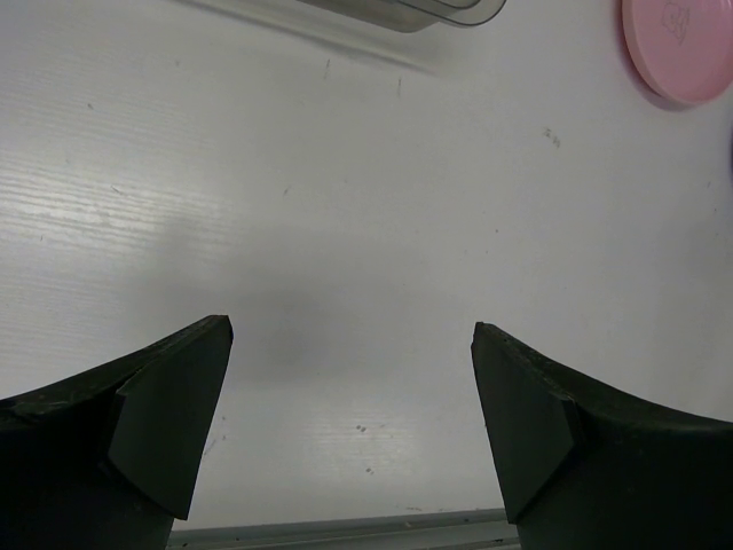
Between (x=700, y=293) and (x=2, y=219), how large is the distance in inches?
28.06

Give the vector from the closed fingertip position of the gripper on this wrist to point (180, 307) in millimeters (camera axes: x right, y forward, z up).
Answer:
(-129, 176, -4)

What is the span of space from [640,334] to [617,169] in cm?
19.5

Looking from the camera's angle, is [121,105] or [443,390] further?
[443,390]

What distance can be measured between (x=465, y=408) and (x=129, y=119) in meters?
0.371

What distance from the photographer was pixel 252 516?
14.22 inches

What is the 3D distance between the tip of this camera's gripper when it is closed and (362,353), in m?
0.241

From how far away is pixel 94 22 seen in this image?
0.954ft

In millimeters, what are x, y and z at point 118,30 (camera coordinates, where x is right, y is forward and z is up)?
(-165, 296, 166)

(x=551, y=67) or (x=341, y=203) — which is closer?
(x=341, y=203)

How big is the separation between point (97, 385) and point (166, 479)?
0.109 ft

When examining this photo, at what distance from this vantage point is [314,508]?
38.2cm

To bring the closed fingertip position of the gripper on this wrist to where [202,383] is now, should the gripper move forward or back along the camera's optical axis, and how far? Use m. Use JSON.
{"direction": "back", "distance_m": 0.022}

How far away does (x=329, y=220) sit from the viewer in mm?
364

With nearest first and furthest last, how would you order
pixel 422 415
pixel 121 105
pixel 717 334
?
pixel 121 105, pixel 422 415, pixel 717 334

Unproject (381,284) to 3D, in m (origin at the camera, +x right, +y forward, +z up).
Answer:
(0.013, 0.388, -0.005)

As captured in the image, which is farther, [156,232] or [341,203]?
[341,203]

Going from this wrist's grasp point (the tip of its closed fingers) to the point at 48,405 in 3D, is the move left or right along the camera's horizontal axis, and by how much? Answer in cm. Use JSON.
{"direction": "left", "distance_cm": 4.7}

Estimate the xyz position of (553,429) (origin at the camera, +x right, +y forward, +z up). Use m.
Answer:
(0.035, 0.084, -0.028)

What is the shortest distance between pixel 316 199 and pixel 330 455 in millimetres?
215

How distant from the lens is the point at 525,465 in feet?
0.325

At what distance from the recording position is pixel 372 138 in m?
0.373

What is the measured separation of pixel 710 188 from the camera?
0.553 metres

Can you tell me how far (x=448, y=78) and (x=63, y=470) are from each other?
0.406 meters

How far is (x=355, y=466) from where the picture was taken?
0.393 meters

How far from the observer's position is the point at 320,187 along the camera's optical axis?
359 millimetres

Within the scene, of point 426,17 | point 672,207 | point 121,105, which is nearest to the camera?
point 121,105
